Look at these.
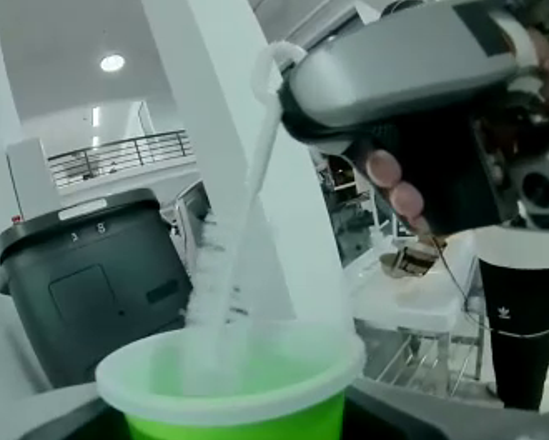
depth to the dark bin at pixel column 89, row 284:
21.5 in.
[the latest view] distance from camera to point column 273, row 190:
23.2 in.
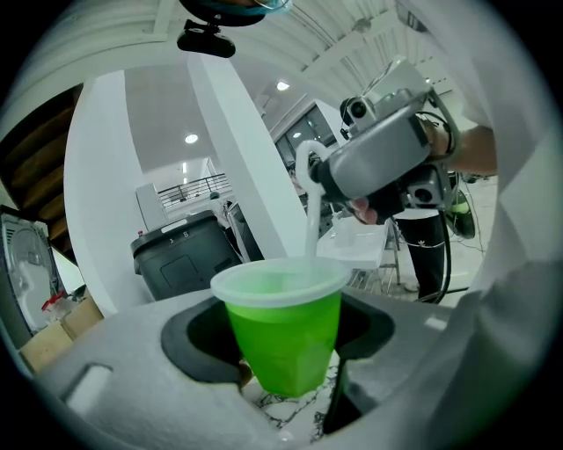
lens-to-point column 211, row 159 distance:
157.1 in.
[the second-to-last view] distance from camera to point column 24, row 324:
17.5 in.
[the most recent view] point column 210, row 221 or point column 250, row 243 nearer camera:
Point column 210, row 221.
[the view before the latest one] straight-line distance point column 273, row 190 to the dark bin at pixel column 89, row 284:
21.3 in.
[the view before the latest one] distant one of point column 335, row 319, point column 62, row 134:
Point column 62, row 134.
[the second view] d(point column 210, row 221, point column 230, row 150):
15.8 in.
